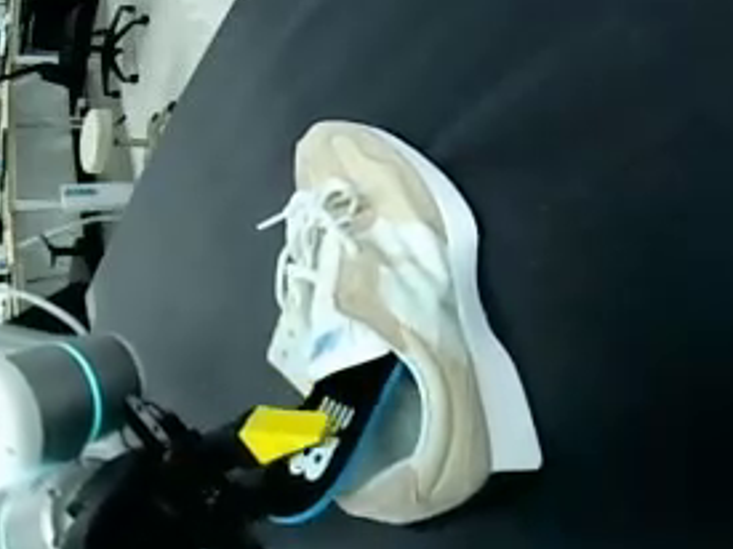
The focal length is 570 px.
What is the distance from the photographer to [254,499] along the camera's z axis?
0.29 meters

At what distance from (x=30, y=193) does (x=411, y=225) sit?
162.12 inches

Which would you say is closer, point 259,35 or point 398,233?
point 398,233

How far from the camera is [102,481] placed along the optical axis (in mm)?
284

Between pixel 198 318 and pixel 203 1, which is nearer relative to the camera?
pixel 198 318

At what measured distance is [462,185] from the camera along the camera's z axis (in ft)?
1.24

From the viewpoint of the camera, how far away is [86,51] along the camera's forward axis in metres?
3.06

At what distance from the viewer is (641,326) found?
278 mm

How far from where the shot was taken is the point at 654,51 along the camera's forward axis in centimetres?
26.9

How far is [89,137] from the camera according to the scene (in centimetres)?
244.0

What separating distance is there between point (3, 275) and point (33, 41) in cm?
173.0

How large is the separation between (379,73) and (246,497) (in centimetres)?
33.1

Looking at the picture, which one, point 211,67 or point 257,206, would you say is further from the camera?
point 211,67

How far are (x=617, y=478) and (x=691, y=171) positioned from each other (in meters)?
0.17

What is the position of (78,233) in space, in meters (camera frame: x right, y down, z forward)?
(-1.874, -0.353, 3.415)

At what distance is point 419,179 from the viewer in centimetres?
35.8

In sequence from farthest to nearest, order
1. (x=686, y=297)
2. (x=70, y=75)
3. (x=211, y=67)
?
(x=70, y=75) > (x=211, y=67) > (x=686, y=297)

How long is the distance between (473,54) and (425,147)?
7.8cm

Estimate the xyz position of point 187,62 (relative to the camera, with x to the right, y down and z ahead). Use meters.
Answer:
(-0.827, -1.111, 2.619)

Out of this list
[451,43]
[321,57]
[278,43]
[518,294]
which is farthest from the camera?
[278,43]

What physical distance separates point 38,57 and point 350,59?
4.19 metres

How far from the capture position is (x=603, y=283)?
0.974 feet

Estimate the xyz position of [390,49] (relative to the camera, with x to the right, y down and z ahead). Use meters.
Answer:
(0.025, -0.181, 0.426)
